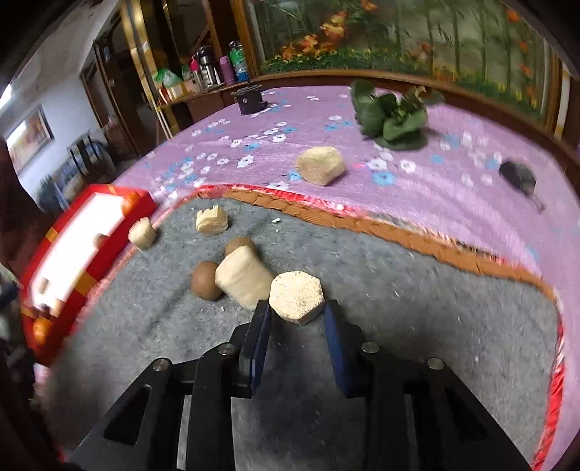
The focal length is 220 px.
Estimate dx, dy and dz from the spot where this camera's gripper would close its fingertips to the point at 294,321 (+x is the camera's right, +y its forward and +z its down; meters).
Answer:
(-0.002, -0.011, 0.003)

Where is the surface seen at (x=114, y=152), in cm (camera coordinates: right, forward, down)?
(-334.1, 280.6, -178.3)

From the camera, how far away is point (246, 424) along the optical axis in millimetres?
90

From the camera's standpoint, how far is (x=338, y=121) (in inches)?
12.55

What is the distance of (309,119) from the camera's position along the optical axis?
343mm

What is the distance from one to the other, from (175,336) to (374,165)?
242mm

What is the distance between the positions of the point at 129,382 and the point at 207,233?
0.139m

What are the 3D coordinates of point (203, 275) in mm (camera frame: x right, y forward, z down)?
(-59, 133, 16)

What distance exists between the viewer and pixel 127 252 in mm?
199

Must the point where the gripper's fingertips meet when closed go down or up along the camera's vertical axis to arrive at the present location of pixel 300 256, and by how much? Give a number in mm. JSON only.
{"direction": "up", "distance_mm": 32}

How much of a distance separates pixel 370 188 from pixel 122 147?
14.429 ft

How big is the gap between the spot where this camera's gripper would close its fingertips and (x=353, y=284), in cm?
3.8

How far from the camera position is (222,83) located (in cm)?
119.3

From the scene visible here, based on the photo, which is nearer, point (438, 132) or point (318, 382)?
point (318, 382)

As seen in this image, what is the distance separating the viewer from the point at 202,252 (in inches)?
6.72

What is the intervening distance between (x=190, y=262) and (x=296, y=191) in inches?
4.46

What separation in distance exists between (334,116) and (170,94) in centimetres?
190.1

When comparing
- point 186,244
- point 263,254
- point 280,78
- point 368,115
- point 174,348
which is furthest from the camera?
point 280,78

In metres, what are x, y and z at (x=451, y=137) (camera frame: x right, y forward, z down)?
(0.245, 0.254, -0.175)

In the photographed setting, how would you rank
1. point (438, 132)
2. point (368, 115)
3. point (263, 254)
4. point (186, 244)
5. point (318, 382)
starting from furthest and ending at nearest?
point (438, 132) > point (368, 115) > point (186, 244) > point (263, 254) > point (318, 382)

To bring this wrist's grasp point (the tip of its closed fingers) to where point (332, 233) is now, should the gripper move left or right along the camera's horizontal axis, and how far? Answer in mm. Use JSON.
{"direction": "right", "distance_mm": 26}

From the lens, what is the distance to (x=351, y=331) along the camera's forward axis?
0.294 feet

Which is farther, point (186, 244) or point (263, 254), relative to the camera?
point (186, 244)

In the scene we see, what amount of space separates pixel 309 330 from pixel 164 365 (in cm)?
8.1

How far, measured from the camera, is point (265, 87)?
1.144 metres

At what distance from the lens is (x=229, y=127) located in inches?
15.35
